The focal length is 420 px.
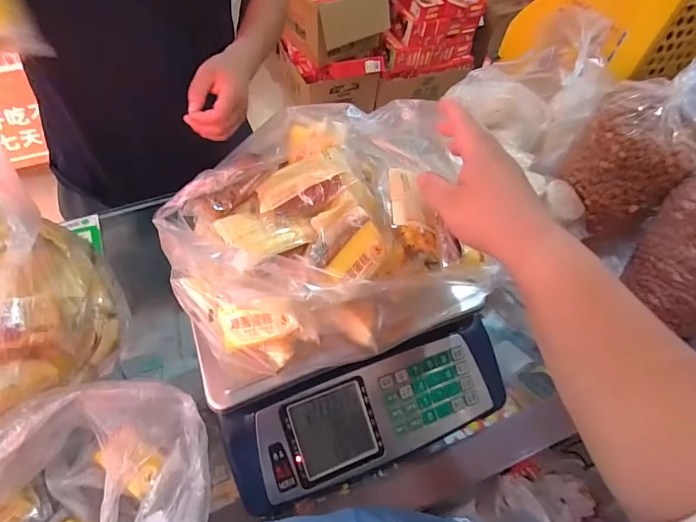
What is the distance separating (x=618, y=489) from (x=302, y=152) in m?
0.41

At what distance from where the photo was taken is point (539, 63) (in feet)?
2.59

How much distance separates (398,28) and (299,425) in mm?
2020

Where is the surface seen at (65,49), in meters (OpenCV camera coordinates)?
(-0.394, -0.295, 0.562)

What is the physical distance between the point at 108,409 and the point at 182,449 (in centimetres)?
8.8

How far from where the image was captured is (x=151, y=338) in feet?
3.00

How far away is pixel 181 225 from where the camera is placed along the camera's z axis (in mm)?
474

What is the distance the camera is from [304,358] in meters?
0.44

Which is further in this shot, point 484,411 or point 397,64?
point 397,64

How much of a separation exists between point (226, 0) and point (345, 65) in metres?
1.36

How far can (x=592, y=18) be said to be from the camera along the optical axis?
2.082ft

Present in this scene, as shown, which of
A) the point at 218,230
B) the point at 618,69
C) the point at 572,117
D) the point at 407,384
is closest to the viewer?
the point at 218,230

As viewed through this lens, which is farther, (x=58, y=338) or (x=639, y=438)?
(x=58, y=338)

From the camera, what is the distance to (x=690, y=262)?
54.5 centimetres

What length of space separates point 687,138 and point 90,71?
2.668 feet

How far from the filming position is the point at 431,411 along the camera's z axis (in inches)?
20.03

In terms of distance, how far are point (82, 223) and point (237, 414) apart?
1.507 ft

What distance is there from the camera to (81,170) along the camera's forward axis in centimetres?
71.6

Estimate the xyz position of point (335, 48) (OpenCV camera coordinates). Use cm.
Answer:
(-6.0, -93.9, 183.9)

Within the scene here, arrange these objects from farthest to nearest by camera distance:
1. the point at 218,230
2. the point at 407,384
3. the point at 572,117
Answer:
the point at 572,117 → the point at 407,384 → the point at 218,230

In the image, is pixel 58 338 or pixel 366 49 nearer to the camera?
pixel 58 338

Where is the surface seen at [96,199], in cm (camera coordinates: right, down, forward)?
(-46.7, -11.4, 74.9)

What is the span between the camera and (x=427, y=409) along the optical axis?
1.662 ft
